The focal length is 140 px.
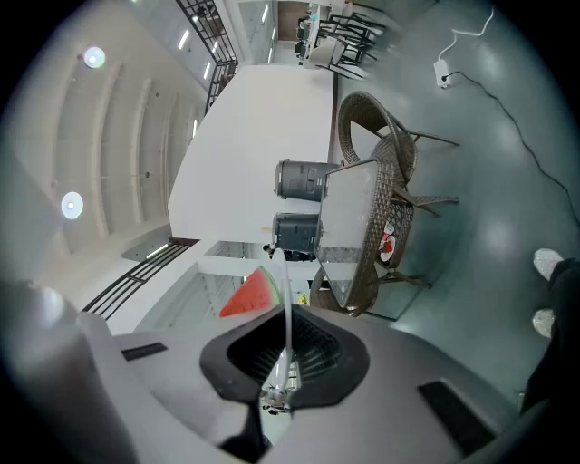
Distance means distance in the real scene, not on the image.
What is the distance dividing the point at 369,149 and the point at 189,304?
358.9 centimetres

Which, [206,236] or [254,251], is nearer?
[206,236]

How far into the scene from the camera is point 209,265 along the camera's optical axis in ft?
6.616

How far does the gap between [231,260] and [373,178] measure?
7.197ft

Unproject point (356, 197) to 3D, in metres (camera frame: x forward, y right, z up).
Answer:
(0.497, 0.262, 0.155)

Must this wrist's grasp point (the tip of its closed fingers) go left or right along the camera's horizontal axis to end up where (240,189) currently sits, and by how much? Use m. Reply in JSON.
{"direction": "left", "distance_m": 0.941}

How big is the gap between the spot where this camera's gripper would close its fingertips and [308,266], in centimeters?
208.2

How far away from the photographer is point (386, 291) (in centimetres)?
96.5

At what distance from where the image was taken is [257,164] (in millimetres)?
2336

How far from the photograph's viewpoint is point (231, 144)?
2.177m

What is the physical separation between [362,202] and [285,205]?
88.12 inches

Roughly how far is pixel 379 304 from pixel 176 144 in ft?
25.712

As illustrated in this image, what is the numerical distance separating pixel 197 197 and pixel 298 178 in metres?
2.125

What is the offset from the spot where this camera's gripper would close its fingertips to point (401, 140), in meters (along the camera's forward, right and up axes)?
(0.241, 0.402, 0.397)

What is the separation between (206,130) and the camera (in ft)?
6.659

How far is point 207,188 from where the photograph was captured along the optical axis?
2401 mm

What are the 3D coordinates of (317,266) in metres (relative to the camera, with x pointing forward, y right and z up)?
(2.138, 0.440, -0.490)

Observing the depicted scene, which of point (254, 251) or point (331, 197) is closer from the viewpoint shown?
point (331, 197)

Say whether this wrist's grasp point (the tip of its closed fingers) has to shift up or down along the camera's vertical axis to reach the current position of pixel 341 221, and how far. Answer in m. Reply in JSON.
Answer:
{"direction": "up", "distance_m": 0.125}

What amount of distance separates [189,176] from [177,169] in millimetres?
4025

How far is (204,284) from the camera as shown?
2594 millimetres

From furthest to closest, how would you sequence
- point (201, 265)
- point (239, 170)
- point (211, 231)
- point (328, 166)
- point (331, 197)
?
point (211, 231)
point (239, 170)
point (201, 265)
point (328, 166)
point (331, 197)

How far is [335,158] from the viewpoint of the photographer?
2225 mm

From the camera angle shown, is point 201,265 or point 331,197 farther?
point 201,265

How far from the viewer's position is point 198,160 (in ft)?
7.265

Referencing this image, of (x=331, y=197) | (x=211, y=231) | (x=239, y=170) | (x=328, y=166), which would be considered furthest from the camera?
(x=211, y=231)

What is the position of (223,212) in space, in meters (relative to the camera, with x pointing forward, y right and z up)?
(2.582, -1.346, 0.481)
